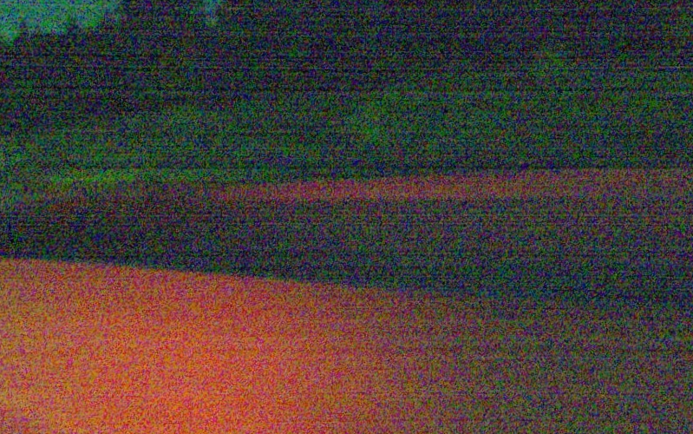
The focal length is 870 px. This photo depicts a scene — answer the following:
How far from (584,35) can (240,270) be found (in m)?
62.4

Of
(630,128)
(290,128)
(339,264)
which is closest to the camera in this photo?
(339,264)

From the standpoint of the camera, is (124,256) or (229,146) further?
(229,146)

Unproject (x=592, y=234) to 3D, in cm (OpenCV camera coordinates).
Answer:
(120, 8, 413)

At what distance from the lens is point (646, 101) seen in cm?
3105

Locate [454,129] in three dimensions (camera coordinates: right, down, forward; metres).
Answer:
(4.67, -3.68, 37.08)

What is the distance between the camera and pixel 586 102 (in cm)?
3333

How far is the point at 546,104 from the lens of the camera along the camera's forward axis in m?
34.7

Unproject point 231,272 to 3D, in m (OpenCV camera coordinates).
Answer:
(-0.77, 0.36, 6.06)

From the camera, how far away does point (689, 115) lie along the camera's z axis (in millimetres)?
28669

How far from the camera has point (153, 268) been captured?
6.54 meters

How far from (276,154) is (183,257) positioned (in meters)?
39.2

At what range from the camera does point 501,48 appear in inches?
3031

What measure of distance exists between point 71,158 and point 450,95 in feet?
113

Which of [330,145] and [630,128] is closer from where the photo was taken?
[630,128]

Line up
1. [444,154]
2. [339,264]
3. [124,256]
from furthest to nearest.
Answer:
[444,154] > [124,256] > [339,264]

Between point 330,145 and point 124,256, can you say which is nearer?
point 124,256

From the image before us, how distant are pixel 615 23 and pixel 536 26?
12.5 metres

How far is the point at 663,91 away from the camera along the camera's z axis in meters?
30.9

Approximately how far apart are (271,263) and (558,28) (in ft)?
241

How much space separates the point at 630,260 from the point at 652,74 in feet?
106

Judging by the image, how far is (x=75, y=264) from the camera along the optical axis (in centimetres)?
645

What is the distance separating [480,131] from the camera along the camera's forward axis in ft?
117
